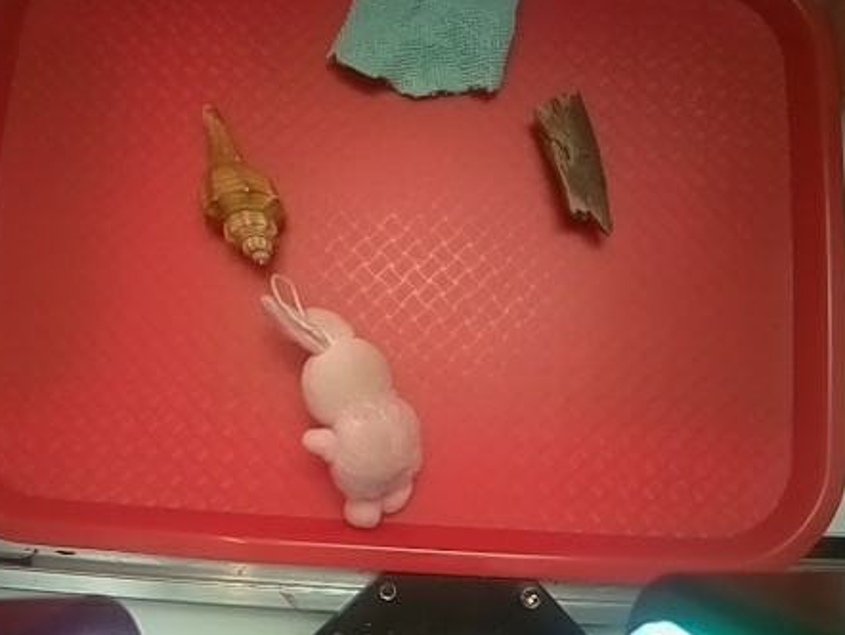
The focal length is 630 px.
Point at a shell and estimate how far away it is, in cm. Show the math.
Location: (236, 194)
Edges: (202, 210), (256, 170)
Size in the image = sqrt((256 - 202)**2 + (210 - 170)**2) = 67 px
Real size ~ 2.8 cm
Distance = focal length * real size / size in the image = 630 * 2.8 / 67 = 26.3 cm
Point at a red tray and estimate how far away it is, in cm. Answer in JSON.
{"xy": [77, 431], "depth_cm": 27.8}
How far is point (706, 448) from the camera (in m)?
0.274
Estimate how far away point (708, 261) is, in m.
0.280
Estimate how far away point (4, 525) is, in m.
0.265
